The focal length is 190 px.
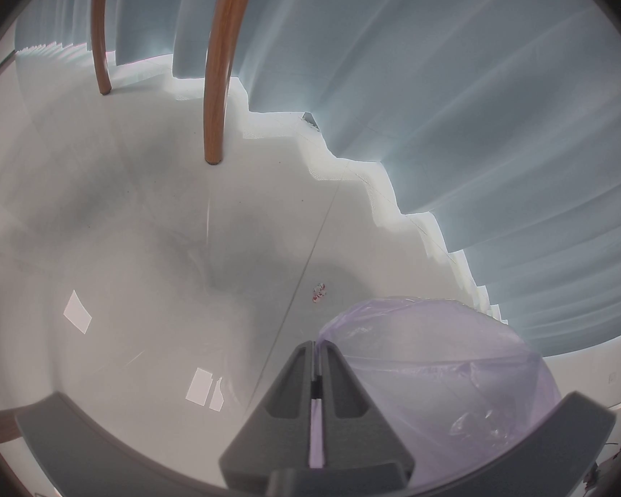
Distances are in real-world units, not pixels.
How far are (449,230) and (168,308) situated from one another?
0.661 m

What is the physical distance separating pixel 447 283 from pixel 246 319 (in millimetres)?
548

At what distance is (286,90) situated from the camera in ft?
0.925

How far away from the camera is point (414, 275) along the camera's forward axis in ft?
1.328

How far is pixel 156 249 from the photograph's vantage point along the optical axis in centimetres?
19.2

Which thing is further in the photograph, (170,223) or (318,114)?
(318,114)

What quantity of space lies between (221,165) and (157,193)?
0.107 metres

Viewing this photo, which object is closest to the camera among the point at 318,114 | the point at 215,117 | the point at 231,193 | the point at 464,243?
the point at 215,117

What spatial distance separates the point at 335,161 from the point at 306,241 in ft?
0.738

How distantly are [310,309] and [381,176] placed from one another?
0.406m

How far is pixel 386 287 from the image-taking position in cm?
34.3

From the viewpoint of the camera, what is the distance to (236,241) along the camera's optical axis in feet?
0.797

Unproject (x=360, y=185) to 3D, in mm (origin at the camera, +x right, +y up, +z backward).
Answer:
(116, 145, -411)

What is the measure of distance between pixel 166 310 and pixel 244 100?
438 mm

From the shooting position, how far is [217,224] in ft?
0.783

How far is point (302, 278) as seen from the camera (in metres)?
0.268

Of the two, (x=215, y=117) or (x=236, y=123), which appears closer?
(x=215, y=117)

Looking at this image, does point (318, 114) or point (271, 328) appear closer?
point (271, 328)

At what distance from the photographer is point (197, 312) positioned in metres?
0.194

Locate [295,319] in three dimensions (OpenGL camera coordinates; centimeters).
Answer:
(-2.0, -9.7, -24.4)

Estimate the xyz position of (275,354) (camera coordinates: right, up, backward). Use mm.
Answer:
(-45, -135, -217)

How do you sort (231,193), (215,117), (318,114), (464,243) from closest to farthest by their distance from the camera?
1. (215,117)
2. (231,193)
3. (318,114)
4. (464,243)

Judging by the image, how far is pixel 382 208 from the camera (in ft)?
1.397
